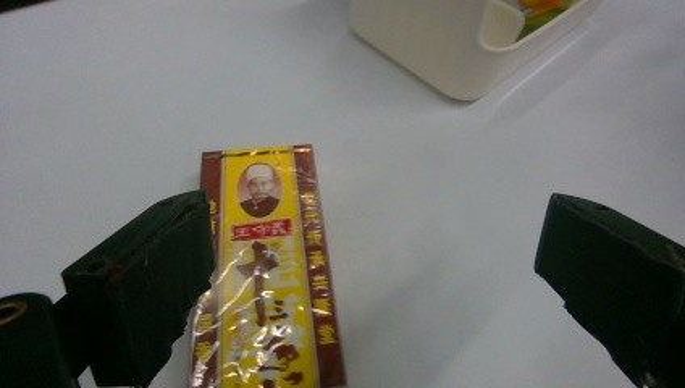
### The spot at <506, 101> is how far from the camera? Measure in cm.
26.2 centimetres.

### In this picture, how far from the camera is the box at <270, 267>? Measure in cm.
15.4 centimetres.

### Depth of the spot at <317, 303> from the viewer? Measure in cm.
14.8 centimetres.

